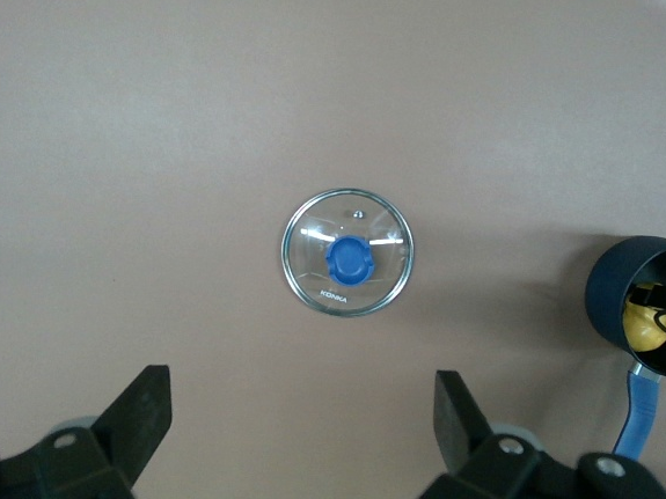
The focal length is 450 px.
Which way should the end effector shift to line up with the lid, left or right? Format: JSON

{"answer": "right"}

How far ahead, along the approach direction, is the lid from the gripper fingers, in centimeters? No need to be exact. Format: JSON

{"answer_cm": 38}

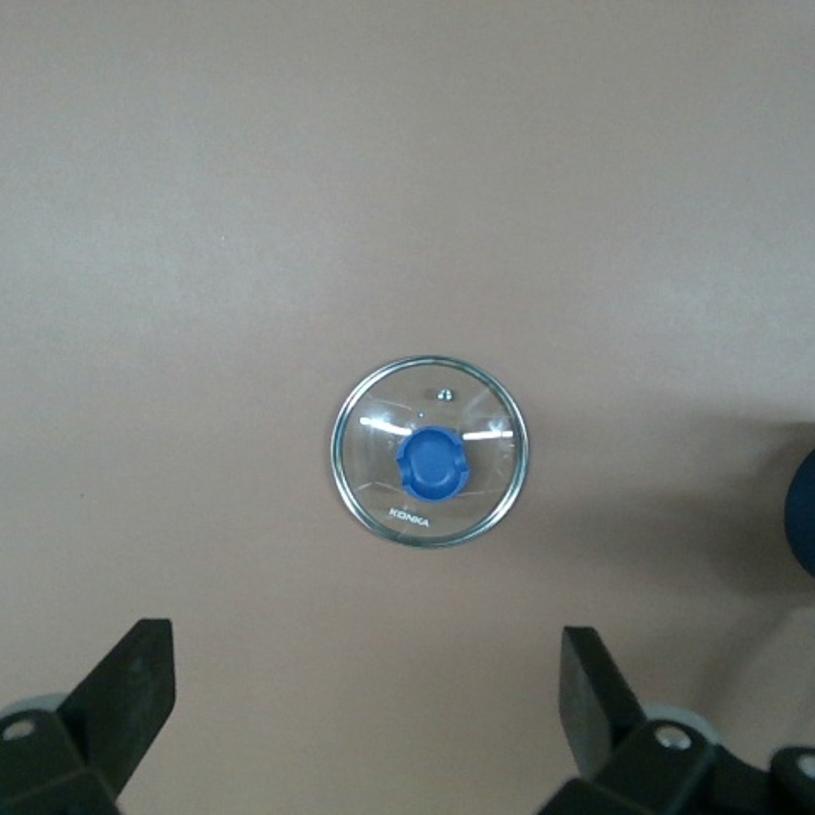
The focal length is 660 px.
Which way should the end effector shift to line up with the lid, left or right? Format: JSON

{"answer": "right"}

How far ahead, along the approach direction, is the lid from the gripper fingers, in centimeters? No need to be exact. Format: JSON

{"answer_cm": 37}

